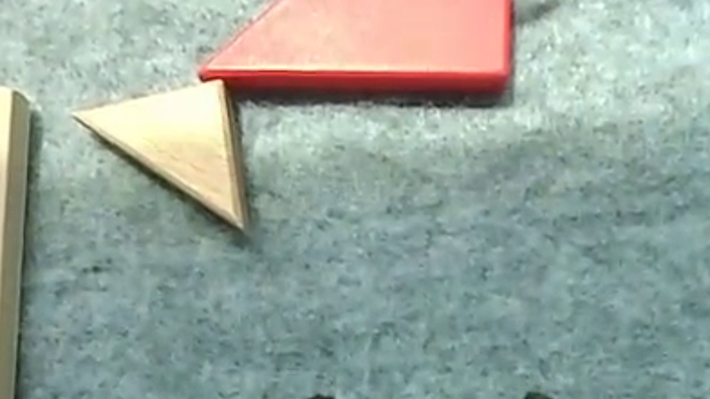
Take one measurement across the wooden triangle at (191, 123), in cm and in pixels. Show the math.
True span ≈ 2.4 cm
Edges: (157, 174), (220, 81)
Apparent span = √((220 - 157)² + (174 - 81)²) = 112 px
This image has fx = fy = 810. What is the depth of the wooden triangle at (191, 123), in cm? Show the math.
Depth = focal length · true span / apparent span = 810 · 2.4 / 112 = 17.4 cm
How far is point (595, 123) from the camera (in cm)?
18.0
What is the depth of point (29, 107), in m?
0.188
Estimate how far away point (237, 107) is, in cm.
18.7
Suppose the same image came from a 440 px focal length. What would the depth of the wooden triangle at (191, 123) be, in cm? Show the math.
Depth = focal length · true span / apparent span = 440 · 2.4 / 112 = 9.4 cm
